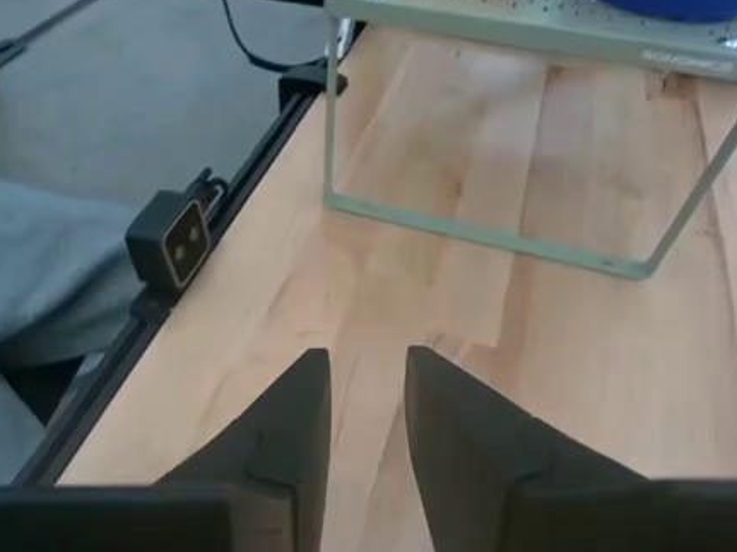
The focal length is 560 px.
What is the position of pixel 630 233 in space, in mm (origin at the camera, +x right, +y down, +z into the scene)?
(188, -31, 420)

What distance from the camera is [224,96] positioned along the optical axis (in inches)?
82.26

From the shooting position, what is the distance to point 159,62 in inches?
88.76

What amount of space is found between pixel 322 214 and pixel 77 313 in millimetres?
369

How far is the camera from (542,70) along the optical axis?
57.4 cm

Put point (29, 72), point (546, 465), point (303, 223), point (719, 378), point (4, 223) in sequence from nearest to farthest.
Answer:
point (546, 465) → point (719, 378) → point (303, 223) → point (4, 223) → point (29, 72)

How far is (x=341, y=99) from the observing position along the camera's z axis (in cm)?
51.7

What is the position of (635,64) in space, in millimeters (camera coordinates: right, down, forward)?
(133, -106, 290)

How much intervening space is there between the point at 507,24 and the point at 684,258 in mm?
221

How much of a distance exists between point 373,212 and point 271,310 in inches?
4.49

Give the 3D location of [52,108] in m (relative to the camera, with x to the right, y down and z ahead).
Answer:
(-1.204, -0.638, 2.001)

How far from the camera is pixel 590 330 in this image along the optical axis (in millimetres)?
357

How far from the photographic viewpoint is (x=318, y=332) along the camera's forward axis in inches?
13.41

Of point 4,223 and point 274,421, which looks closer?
point 274,421

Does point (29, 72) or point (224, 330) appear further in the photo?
point (29, 72)

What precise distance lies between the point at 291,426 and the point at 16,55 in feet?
9.295

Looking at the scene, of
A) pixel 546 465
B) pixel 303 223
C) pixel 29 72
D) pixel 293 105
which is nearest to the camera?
pixel 546 465

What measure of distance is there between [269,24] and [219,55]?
346mm

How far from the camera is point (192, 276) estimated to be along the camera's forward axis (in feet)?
1.157

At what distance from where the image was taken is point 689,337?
0.360 m

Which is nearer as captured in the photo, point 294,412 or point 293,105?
point 294,412

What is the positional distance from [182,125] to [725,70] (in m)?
1.930

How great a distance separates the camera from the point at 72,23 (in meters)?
2.473
